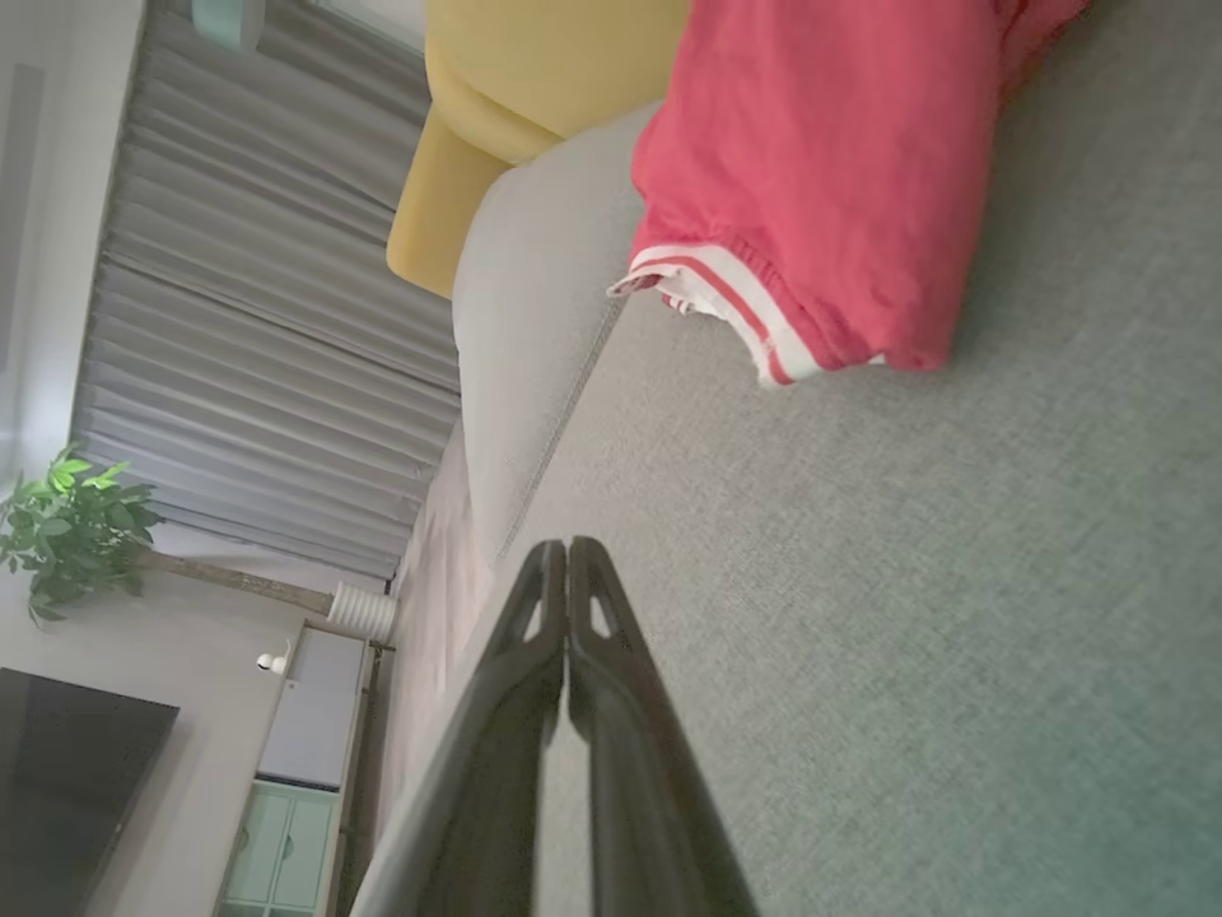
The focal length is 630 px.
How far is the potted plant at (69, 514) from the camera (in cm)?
312.2
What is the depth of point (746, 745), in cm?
18.0
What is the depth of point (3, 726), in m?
2.28
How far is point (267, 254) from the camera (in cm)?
331.9
